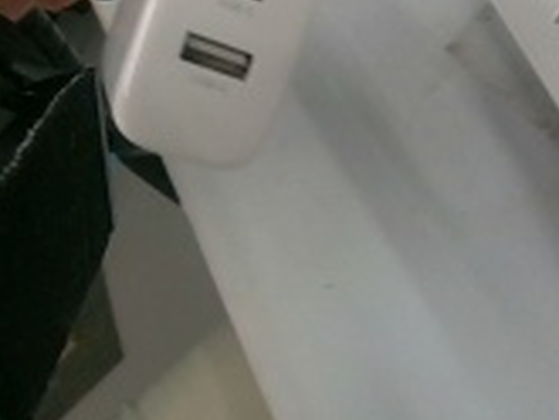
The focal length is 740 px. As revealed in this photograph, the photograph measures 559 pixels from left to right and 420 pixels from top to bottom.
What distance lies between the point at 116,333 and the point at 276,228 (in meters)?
1.346

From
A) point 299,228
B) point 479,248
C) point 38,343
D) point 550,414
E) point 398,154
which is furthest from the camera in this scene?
point 299,228

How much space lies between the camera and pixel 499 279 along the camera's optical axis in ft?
0.771

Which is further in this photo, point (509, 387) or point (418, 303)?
point (418, 303)

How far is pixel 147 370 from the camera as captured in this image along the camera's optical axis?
4.849ft

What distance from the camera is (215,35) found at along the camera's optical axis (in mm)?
121

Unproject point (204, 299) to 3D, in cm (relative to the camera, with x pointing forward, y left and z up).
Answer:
(144.7, 14.2, -17.1)

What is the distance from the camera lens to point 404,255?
263 mm

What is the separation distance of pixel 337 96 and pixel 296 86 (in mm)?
29

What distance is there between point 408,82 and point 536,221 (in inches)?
3.39

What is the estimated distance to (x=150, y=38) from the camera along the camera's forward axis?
12.2 centimetres

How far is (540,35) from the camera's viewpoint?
22.1 cm

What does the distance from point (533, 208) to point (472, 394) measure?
6.2cm

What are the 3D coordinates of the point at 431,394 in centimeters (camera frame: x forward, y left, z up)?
(23.7, -4.9, -5.8)

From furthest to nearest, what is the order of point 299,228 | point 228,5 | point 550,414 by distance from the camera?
point 299,228
point 550,414
point 228,5

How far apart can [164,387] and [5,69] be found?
40.3cm

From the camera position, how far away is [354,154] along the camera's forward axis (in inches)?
11.76

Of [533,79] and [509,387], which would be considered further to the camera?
[533,79]

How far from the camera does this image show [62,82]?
0.334 feet

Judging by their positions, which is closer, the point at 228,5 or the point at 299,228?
the point at 228,5

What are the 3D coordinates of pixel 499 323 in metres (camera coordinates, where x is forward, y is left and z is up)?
(0.230, -0.069, -0.035)

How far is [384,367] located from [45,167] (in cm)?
18.3

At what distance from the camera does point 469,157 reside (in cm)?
25.9
